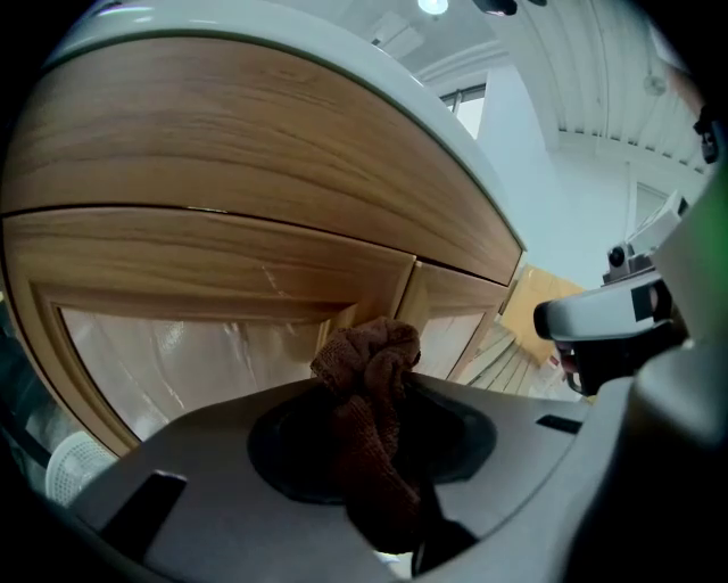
The camera sees the surface at 487,210 at a depth of 5.3 in.
Looking through the camera, the surface at 248,180 is about 2.0 in away.
Of the surface at 496,214 and the surface at 439,355, the more remote from the camera is the surface at 439,355.
The estimated depth of the surface at 393,193 from the camera is 3.2 in.
The estimated depth of the surface at 378,400 from the camera is 2.9 in.
The z-distance from the camera to the surface at 258,305 is 2.9 in.
